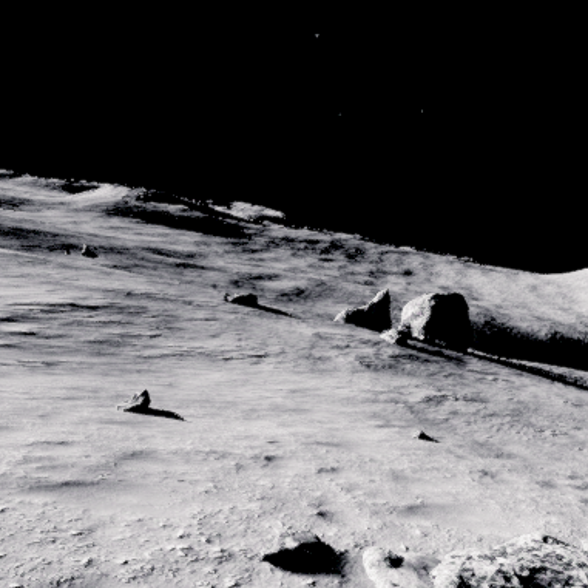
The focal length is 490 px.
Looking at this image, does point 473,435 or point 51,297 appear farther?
point 51,297

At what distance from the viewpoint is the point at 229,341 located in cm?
2799

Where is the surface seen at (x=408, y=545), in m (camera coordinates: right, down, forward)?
(1.17, 2.56, 4.84)

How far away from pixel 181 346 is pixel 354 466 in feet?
57.7

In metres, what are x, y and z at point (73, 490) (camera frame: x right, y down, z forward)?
(-2.32, 2.11, 5.40)

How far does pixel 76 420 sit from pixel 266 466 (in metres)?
3.74

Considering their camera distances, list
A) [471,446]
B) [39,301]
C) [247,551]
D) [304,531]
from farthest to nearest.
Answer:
[39,301] → [471,446] → [304,531] → [247,551]

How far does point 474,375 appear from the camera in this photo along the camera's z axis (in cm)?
3076

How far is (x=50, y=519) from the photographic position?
14.7 ft

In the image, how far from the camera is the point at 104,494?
17.7ft

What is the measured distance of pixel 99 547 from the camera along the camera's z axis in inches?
158

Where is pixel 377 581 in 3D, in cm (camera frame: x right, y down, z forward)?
(68, 230, 383)

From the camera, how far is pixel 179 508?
5255 millimetres

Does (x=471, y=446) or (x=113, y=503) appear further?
(x=471, y=446)

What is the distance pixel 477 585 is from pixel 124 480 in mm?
4119

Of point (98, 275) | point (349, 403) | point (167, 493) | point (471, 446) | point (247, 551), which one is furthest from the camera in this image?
point (98, 275)

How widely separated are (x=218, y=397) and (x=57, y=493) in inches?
393

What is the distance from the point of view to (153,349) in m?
23.0

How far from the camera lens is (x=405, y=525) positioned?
5492 mm

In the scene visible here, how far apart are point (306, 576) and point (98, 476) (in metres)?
3.22

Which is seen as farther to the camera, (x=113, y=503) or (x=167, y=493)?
(x=167, y=493)

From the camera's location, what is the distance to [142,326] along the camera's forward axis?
28471mm

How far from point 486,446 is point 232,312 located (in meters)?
30.4
